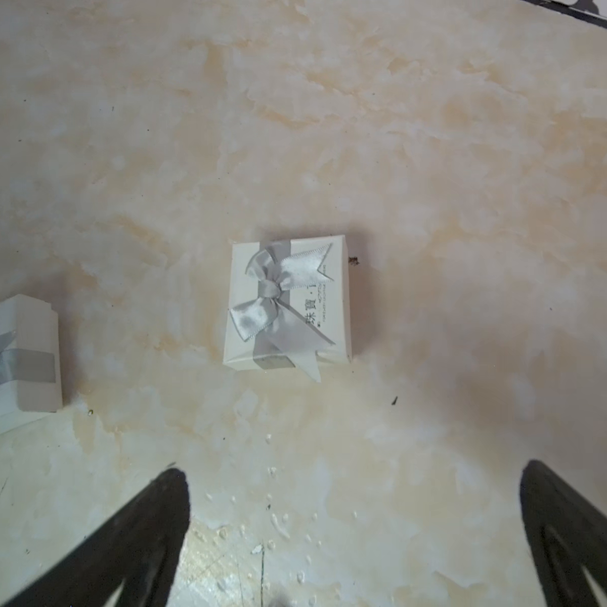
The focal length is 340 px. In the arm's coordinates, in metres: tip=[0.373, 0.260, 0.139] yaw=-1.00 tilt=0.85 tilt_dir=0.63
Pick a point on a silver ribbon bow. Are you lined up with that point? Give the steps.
Silver ribbon bow: pixel (266, 314)
Spot straight below the gripper: (369, 460)
Error right in the image ≈ -0.062 m
Error up in the image ≈ 0.078 m
Image right, in the arm's axes = (cos(yaw), sin(yaw)) = (cos(-1.00), sin(-1.00)) = (0.540, -0.841)
Image up, in the arm's axes = (-sin(yaw), cos(yaw)) = (0.841, 0.540)
Move = error right × image right + error up × image up = -0.062 × (0.540, -0.841) + 0.078 × (0.841, 0.540) = (0.032, 0.094) m
Target = tip + move = (0.373, 0.260) + (0.032, 0.094) = (0.405, 0.354) m
Distance to move = √(0.032² + 0.094²) = 0.099 m
Lined up (within 0.02 m)? 0.099 ≥ 0.02, so no
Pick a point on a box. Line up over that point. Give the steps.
Box: pixel (320, 302)
Spot straight below the gripper: (369, 460)
Error right in the image ≈ -0.029 m
Error up in the image ≈ 0.085 m
Image right, in the arm's axes = (cos(yaw), sin(yaw)) = (cos(-1.00), sin(-1.00)) = (0.540, -0.841)
Image up, in the arm's axes = (-sin(yaw), cos(yaw)) = (0.841, 0.540)
Move = error right × image right + error up × image up = -0.029 × (0.540, -0.841) + 0.085 × (0.841, 0.540) = (0.056, 0.070) m
Target = tip + move = (0.373, 0.260) + (0.056, 0.070) = (0.429, 0.330) m
Distance to move = √(0.056² + 0.070²) = 0.090 m
Lined up already (within 0.02 m)? 0.090 ≥ 0.02, so no
